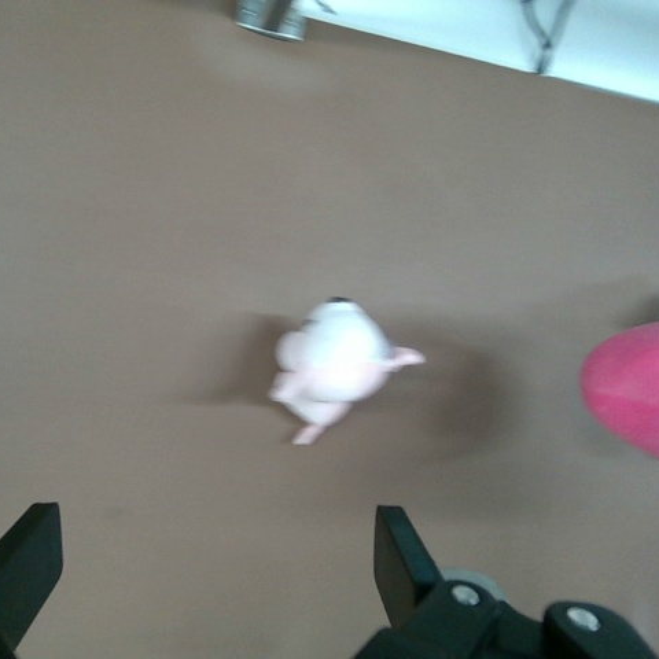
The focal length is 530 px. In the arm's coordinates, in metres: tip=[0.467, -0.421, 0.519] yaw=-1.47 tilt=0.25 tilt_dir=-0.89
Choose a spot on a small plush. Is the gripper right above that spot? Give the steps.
Small plush: pixel (337, 360)
Where the gripper would land: (161, 405)
Error right in the picture ≈ 0.175 m
Error up in the picture ≈ 0.053 m
Picture right, in the arm's axes = (cos(yaw), sin(yaw)) = (cos(-1.47), sin(-1.47)) = (0.101, -0.995)
Picture up, in the arm's axes = (-sin(yaw), cos(yaw)) = (0.995, 0.101)
Move = error right × picture right + error up × picture up = 0.175 × (0.101, -0.995) + 0.053 × (0.995, 0.101) = (0.070, -0.169) m
Goal = tip + move = (0.467, -0.421) + (0.070, -0.169) = (0.537, -0.590) m
Length of the move = √(0.070² + (-0.169)²) = 0.183 m
Lined up (within 0.02 m)? 0.183 ≥ 0.02, so no
